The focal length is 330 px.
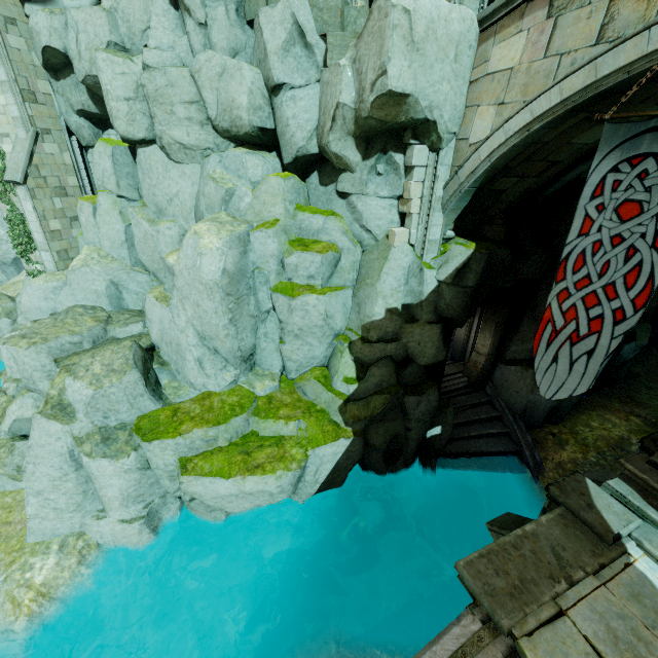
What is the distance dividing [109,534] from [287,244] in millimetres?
10026

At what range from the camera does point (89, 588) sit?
8.79 metres

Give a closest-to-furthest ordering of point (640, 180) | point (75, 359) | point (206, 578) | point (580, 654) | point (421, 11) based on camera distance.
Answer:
point (580, 654), point (640, 180), point (421, 11), point (206, 578), point (75, 359)

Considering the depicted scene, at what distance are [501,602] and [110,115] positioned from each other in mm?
15809

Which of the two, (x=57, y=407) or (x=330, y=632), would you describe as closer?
(x=330, y=632)

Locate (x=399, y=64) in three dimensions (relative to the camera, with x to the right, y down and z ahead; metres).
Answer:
(1.48, -5.56, 6.91)

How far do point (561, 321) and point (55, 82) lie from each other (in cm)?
1860

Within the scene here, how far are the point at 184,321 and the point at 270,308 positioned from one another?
2.71 metres

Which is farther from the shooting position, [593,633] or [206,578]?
[206,578]

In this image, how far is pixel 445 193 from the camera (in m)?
9.11

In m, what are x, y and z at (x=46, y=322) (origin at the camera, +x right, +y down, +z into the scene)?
(-10.51, -0.25, 12.26)

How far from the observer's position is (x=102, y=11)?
33.8ft

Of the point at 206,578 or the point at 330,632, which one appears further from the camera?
the point at 206,578

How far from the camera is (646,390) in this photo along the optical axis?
1529 centimetres

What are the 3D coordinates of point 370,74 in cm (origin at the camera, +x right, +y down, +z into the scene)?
(93, -571, 739)

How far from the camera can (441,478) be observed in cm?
1218

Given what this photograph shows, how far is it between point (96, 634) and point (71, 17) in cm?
1812

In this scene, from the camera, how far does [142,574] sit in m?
9.43

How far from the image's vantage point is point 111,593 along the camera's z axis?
8875 mm

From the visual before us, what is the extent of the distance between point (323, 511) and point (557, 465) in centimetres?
867

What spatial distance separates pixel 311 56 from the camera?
903cm

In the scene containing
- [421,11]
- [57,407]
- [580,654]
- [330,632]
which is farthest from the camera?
[57,407]

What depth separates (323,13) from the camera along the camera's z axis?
862 centimetres
